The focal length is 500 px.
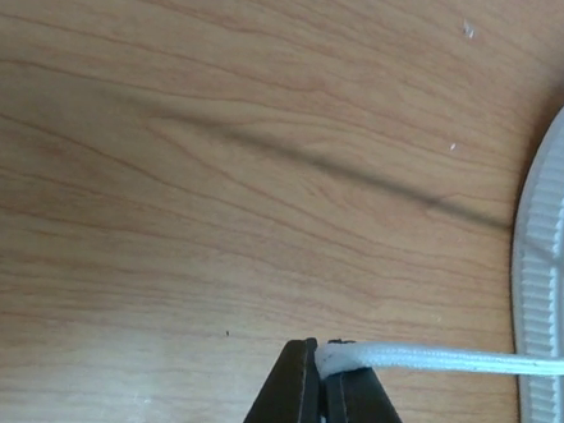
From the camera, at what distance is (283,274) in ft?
0.552

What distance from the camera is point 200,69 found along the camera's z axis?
0.153 meters

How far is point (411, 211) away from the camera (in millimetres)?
191

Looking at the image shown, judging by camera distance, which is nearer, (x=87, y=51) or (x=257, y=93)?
(x=87, y=51)

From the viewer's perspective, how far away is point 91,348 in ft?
0.471

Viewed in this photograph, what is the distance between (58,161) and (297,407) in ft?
0.327

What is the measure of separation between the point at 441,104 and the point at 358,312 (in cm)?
8.9

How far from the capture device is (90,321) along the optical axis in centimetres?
14.3

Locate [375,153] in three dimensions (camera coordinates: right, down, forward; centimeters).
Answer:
(3.5, -2.1, 18.2)

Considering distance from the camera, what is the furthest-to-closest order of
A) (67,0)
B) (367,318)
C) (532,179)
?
(532,179), (367,318), (67,0)

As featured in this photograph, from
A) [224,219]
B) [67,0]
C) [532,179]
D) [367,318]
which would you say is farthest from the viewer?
[532,179]

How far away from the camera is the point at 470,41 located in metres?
0.201

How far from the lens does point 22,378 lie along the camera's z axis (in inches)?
5.38

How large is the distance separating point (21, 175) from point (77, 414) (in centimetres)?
6.7

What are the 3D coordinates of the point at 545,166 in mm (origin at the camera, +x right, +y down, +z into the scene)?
(114, -19, 206)

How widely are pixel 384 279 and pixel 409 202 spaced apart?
0.031 metres

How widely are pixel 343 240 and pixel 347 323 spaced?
0.030 meters

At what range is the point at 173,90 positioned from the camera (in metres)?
0.150

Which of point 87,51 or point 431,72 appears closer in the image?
point 87,51

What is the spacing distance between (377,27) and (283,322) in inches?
4.39

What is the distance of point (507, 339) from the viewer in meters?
0.218

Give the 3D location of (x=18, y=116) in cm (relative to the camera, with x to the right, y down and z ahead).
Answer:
(-6.8, -2.5, 13.3)

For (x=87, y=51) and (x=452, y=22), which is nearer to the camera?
(x=87, y=51)
